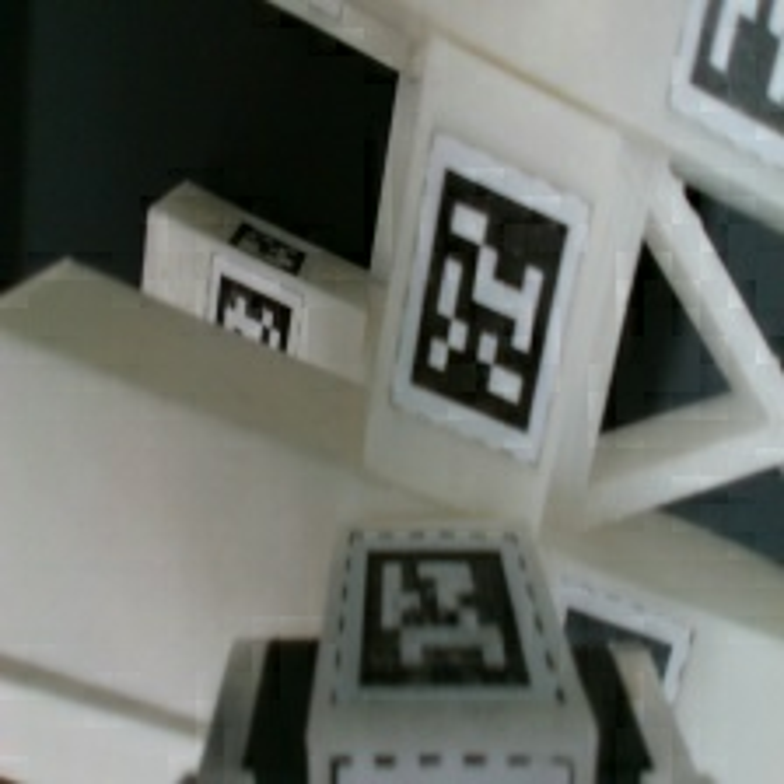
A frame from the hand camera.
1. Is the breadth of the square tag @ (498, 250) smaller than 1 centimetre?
no
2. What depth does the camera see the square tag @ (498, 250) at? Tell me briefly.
Approximately 8.6 centimetres.
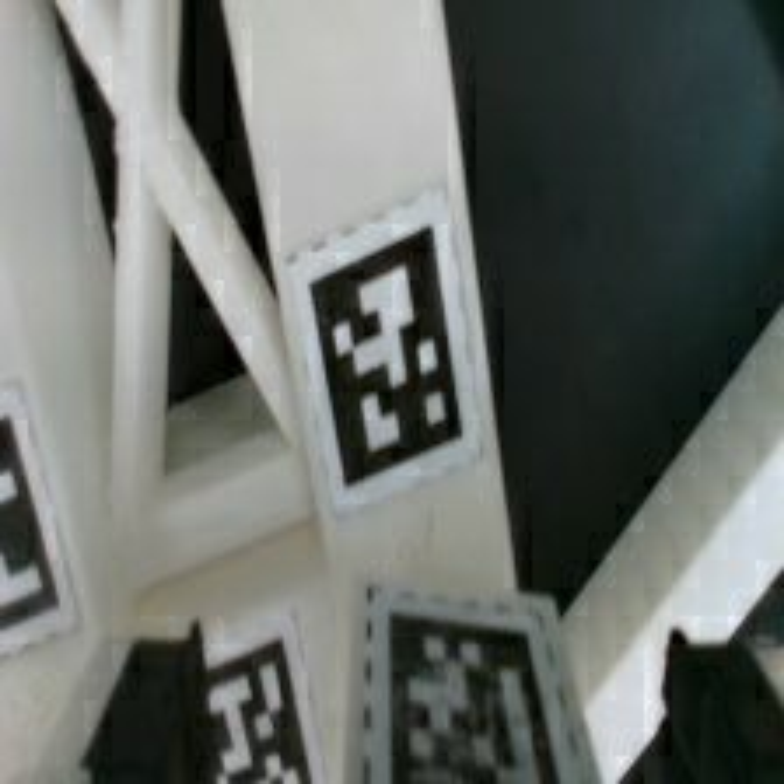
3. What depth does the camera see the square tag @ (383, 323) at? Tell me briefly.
Approximately 8.7 centimetres.
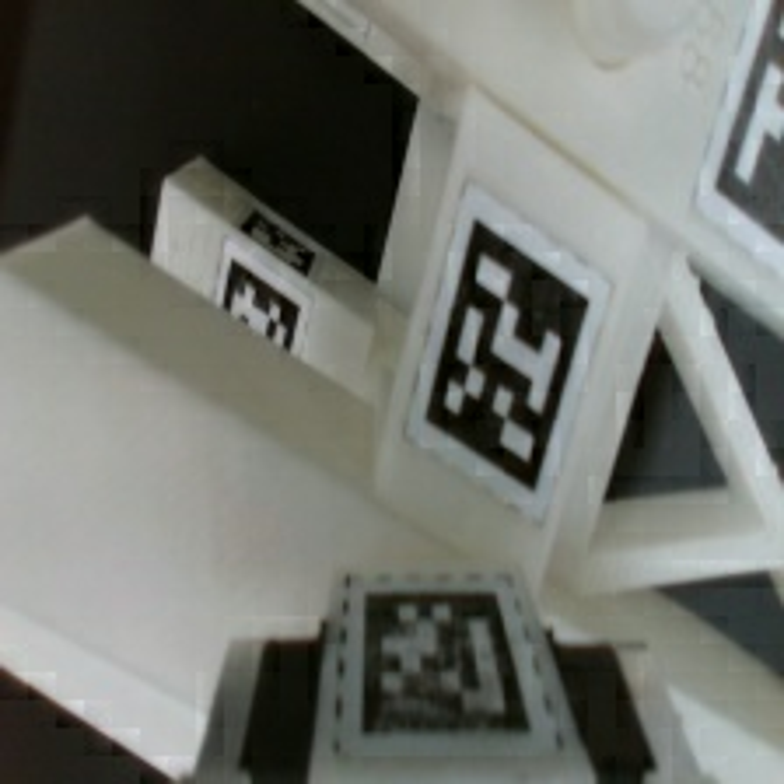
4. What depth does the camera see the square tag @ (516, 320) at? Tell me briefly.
Approximately 8.7 centimetres.
